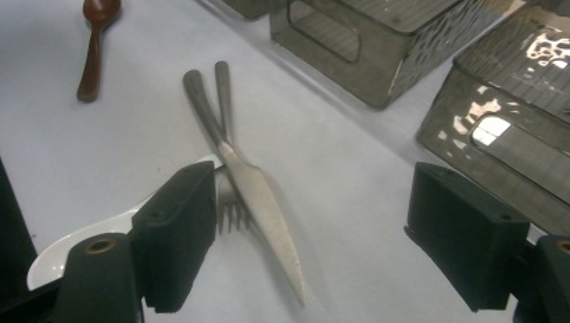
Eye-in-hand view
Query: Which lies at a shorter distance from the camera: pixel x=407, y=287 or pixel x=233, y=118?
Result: Pixel x=407, y=287.
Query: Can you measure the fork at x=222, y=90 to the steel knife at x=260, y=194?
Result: Roughly 12.1 cm.
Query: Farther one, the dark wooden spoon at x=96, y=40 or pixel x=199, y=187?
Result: The dark wooden spoon at x=96, y=40.
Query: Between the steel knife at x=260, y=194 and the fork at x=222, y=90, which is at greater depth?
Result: The fork.
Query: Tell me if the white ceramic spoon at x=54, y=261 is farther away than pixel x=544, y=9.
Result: No.
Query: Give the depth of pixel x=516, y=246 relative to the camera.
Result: Roughly 6.8 cm.
